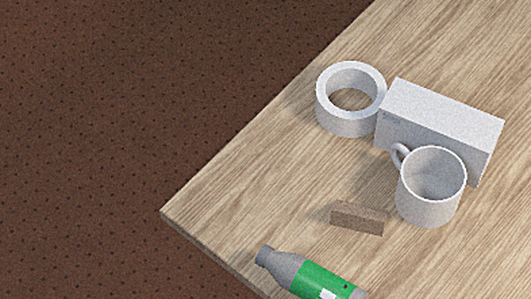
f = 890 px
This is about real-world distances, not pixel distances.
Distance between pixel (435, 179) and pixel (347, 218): 0.153 m
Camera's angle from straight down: 32°
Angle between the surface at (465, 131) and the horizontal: 0°
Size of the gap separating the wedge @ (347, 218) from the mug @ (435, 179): 0.013 m
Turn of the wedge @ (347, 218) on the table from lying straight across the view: 15°
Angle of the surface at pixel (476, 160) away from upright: 0°
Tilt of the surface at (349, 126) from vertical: 0°
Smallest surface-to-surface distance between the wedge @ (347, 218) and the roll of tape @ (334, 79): 0.104 m
